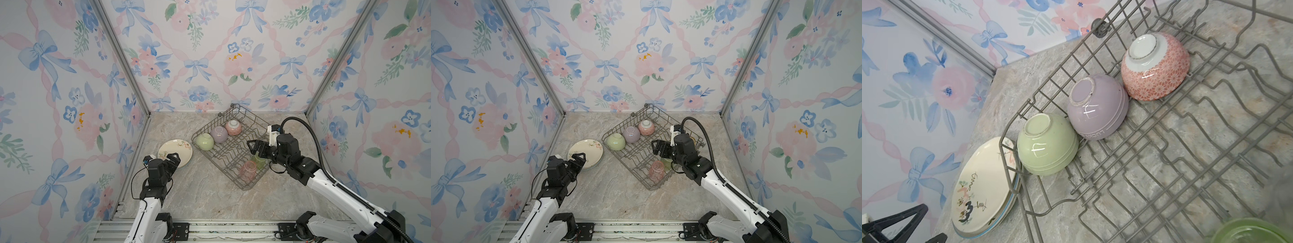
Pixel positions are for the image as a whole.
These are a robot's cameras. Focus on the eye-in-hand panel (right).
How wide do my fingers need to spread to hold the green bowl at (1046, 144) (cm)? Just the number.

10

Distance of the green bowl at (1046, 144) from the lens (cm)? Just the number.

38

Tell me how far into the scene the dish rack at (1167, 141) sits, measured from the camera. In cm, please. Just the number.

35

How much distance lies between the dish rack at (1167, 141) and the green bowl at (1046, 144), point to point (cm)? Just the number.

19

